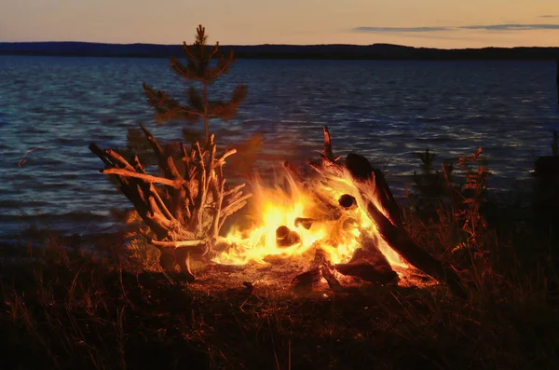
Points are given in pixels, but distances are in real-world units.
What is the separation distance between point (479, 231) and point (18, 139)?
2656 centimetres

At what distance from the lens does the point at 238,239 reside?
20.6ft

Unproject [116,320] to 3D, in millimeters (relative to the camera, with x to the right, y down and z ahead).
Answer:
(-1234, 1025, 4707)

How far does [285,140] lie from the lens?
26.7 meters

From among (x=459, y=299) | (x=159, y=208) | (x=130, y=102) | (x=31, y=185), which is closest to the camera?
(x=459, y=299)

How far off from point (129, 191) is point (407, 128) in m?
31.2

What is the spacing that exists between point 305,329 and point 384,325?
0.57 metres

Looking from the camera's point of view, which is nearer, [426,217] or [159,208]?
[159,208]

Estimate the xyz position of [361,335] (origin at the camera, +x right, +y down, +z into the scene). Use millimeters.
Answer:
(573, 1061, 4359)

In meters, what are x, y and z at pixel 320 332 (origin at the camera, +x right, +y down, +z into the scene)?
(0.30, 1.05, 4.45)

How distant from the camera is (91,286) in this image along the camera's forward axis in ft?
17.0

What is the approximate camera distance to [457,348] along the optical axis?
405cm

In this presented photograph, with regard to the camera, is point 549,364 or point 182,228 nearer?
point 549,364

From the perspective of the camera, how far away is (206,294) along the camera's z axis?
5180mm

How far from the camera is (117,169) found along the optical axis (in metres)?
5.18

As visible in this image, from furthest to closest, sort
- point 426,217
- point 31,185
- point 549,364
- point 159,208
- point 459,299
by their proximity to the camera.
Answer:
point 31,185, point 426,217, point 159,208, point 459,299, point 549,364

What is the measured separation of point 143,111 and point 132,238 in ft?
118

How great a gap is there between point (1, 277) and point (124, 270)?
1.09 meters

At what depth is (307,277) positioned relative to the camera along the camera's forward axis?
5277 mm

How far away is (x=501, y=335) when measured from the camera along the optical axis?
4109 mm

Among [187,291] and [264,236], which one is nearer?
[187,291]

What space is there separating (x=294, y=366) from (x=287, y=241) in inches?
84.8

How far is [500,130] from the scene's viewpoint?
33.5m
